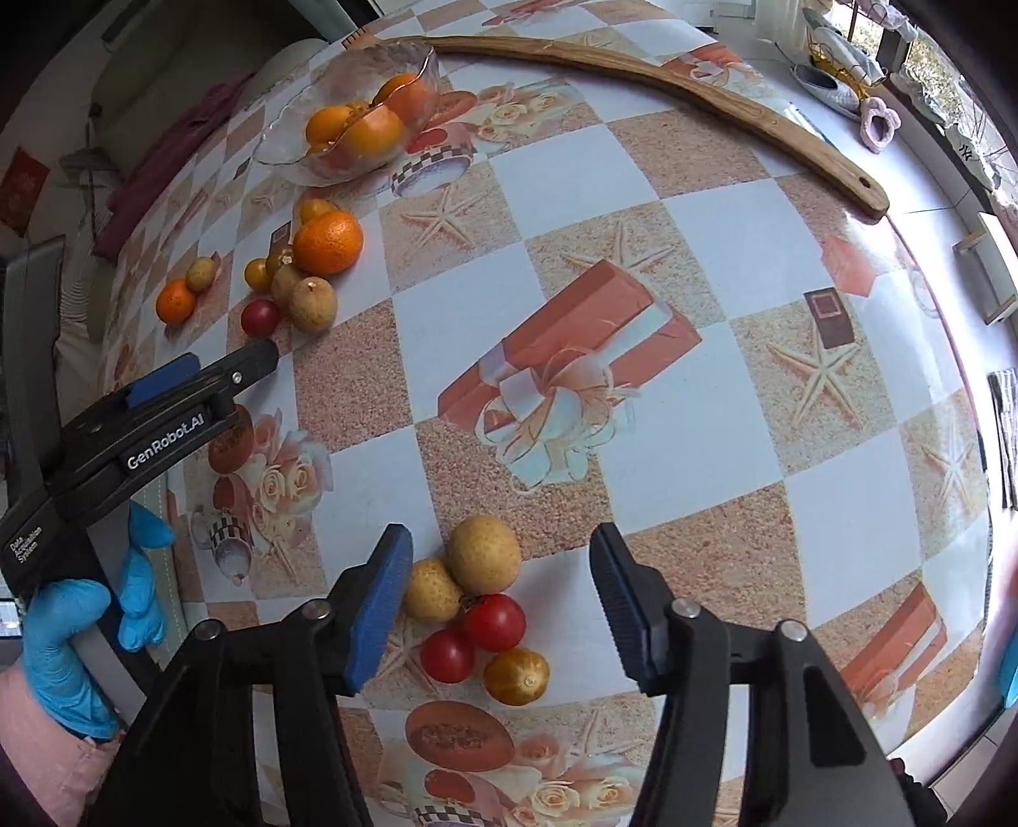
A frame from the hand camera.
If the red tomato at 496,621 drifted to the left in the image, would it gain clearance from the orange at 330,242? No
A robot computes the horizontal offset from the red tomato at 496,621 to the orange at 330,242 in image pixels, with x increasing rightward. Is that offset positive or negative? Negative
